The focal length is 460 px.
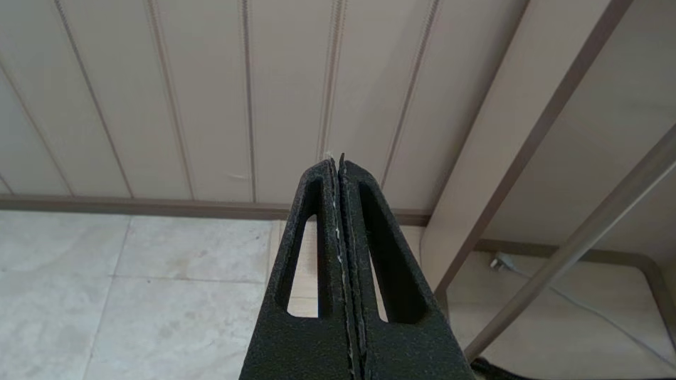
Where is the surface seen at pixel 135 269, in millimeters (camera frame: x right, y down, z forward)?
(-371, 146, 828)

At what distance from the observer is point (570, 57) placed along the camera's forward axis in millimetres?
484

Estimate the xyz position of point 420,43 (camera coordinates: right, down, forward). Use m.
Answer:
(0.110, -0.198, 0.647)

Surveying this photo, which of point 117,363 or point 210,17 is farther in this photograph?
point 117,363

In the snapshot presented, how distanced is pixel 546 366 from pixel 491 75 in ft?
1.645

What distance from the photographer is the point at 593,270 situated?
95.1cm

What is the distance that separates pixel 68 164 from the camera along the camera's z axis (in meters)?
0.792

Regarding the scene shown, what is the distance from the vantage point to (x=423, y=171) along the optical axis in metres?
0.858

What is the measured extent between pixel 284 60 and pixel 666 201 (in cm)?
68.3

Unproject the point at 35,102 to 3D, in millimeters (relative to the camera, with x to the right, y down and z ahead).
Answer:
(-466, -136, 682)

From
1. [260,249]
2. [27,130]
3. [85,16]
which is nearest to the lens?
[85,16]

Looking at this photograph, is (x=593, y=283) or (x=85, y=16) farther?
(x=593, y=283)

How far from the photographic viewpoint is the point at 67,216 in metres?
0.872

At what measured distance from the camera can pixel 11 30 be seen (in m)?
0.586

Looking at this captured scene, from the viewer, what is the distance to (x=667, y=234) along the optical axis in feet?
2.975

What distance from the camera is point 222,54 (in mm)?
641

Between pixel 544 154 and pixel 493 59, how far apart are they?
18.8 centimetres

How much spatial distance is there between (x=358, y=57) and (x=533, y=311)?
568 millimetres

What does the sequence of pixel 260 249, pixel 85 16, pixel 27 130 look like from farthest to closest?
1. pixel 260 249
2. pixel 27 130
3. pixel 85 16

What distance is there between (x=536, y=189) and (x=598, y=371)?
32.5 cm

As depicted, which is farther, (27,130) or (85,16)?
(27,130)

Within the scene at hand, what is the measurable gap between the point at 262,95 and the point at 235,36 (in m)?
0.106

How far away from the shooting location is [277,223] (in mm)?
959
